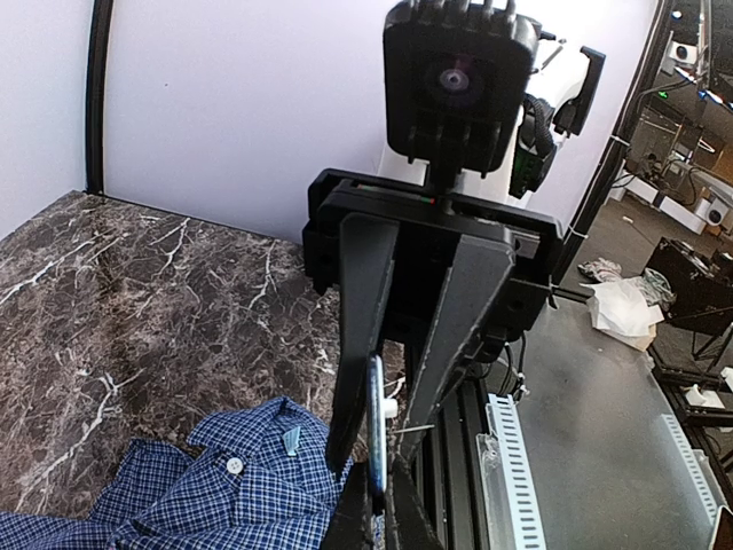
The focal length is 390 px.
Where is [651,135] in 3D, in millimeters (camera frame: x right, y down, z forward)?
(2985, -1409, 3095)

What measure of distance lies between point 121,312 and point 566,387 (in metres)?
0.66

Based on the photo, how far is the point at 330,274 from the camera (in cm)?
17.7

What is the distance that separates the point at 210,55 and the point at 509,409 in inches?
29.37

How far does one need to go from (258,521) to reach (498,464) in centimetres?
29.7

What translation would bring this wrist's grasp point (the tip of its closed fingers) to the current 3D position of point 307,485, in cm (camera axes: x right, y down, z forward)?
(-4.2, 10.6, 17.4)

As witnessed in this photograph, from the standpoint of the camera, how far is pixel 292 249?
0.69m

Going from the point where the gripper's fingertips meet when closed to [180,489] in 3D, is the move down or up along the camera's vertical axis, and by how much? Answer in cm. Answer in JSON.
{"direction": "down", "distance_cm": 10.4}

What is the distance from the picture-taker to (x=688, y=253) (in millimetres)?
2800

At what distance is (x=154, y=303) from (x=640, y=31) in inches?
36.36

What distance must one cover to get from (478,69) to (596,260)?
375.8 cm

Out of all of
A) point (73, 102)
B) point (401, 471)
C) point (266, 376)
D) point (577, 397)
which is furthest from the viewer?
point (73, 102)

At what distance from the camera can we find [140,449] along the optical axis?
1.016 feet

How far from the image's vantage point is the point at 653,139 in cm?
307.7

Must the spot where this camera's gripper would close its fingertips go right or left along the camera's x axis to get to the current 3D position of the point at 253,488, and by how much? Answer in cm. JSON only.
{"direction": "left", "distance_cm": 7.6}

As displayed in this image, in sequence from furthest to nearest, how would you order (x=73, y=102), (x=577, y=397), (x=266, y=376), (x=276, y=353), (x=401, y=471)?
(x=73, y=102)
(x=577, y=397)
(x=276, y=353)
(x=266, y=376)
(x=401, y=471)

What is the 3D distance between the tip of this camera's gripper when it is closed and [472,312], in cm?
5.7

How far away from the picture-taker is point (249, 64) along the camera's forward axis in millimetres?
600

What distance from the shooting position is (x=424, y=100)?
95 mm

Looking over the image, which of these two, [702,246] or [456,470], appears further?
[702,246]

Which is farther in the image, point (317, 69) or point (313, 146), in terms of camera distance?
point (313, 146)

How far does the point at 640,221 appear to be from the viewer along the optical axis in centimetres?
471.8

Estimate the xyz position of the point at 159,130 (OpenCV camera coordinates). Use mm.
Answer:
(-396, -283, 673)

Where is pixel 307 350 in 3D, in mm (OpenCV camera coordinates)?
(-68, 98, 495)

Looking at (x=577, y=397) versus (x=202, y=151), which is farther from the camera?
(x=202, y=151)

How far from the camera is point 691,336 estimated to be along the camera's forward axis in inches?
102.92

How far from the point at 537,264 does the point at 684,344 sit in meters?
3.56
